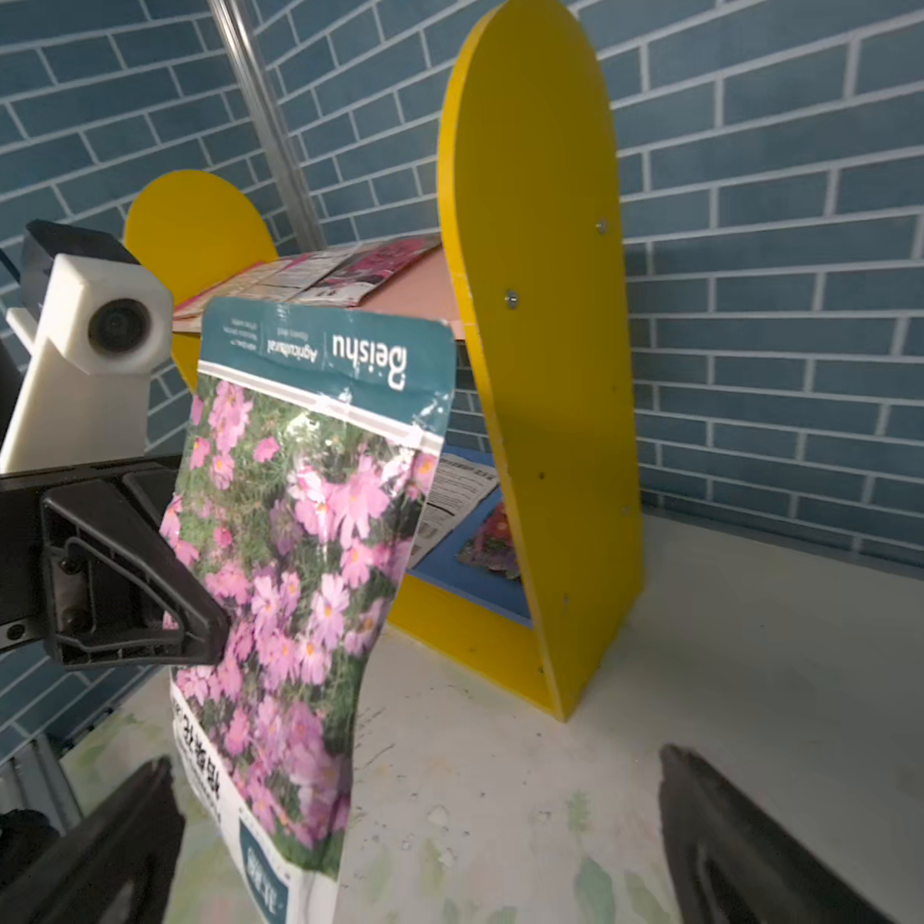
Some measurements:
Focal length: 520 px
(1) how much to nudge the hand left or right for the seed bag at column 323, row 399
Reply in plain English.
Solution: Estimate: 1.0 inches left.
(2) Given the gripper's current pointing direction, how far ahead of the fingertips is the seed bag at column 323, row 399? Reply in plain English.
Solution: 3.1 inches more.
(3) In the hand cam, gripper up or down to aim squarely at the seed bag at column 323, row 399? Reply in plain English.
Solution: The gripper should go up.
